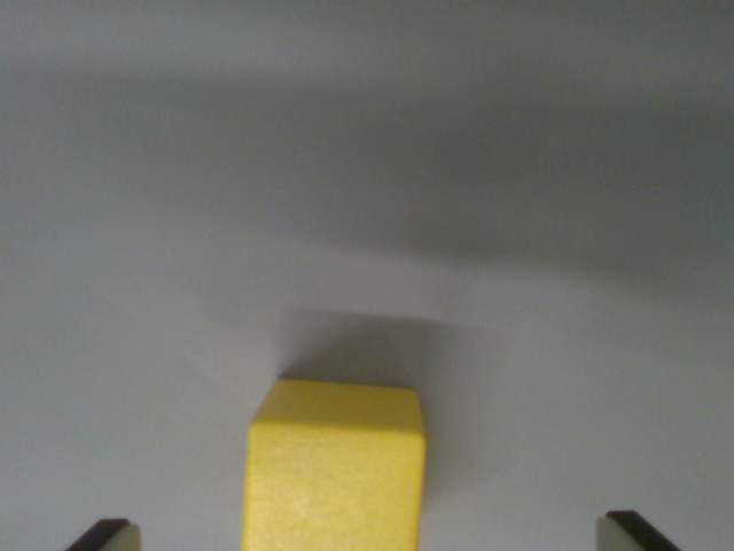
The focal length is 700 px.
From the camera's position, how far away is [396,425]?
17.6 centimetres

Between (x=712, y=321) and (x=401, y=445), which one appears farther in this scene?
(x=712, y=321)

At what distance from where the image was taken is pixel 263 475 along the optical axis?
0.17m

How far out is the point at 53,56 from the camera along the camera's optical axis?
0.661ft

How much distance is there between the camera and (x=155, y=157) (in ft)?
0.67

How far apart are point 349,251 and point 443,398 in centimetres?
5.3

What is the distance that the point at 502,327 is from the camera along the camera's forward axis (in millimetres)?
208

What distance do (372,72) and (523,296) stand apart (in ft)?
0.26

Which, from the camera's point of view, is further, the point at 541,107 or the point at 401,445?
the point at 541,107

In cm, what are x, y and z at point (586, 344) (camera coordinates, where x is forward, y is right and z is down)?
(20.8, 6.4, 1.8)

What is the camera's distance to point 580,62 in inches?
7.83

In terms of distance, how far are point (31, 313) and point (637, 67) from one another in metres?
0.19

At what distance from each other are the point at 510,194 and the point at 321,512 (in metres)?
0.10

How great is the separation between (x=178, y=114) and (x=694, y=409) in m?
0.17

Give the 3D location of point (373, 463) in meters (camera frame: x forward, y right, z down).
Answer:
(0.171, 0.000, 0.044)

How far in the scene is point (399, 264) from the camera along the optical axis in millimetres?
207

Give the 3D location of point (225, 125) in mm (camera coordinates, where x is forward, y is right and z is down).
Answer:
(203, -42, -45)

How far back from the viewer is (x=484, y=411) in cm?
21.1

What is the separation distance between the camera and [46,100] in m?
0.20
